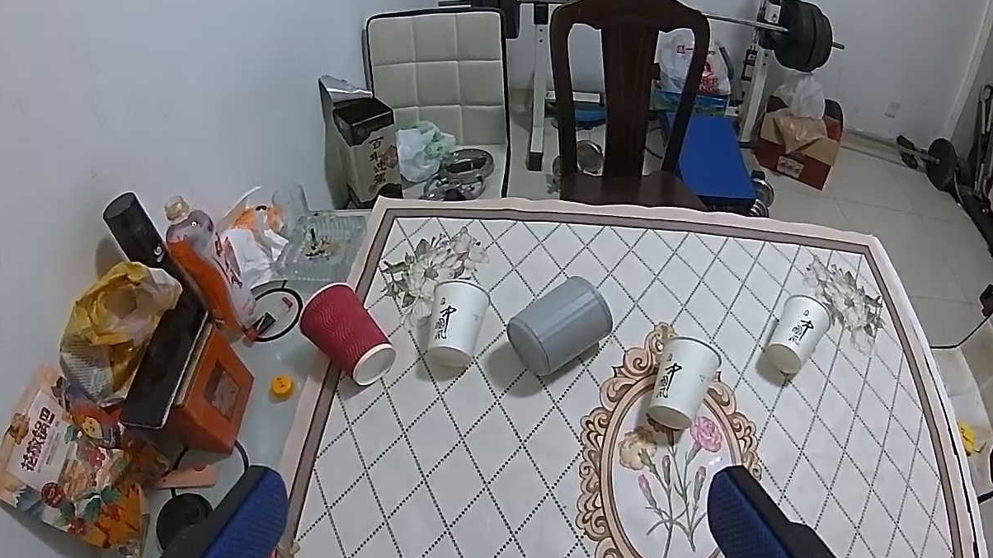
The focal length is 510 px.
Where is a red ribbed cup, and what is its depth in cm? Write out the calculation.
Location: (344, 330)
Edge pixels: (312, 296), (387, 371)
Size in the image = sqrt((387 - 312)^2 + (371 - 296)^2) = 106 px
True size ≈ 13.2 cm
Distance = focal length * true size / size in the image = 510 * 13.2 / 106 = 63.5 cm
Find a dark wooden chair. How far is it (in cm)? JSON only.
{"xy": [623, 91], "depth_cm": 121.8}
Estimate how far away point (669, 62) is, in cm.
192.5
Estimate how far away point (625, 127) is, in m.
1.282
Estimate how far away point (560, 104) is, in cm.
126.0
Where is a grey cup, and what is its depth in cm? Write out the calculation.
Location: (560, 325)
Edge pixels: (518, 354), (604, 298)
Size in the image = sqrt((604 - 518)^2 + (354 - 298)^2) = 103 px
True size ≈ 12.0 cm
Distance = focal length * true size / size in the image = 510 * 12.0 / 103 = 59.4 cm
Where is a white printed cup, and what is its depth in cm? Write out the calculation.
Location: (456, 321)
Edge pixels: (439, 367), (467, 279)
Size in the image = sqrt((467 - 439)^2 + (367 - 279)^2) = 92 px
True size ≈ 11.3 cm
Distance = focal length * true size / size in the image = 510 * 11.3 / 92 = 62.6 cm
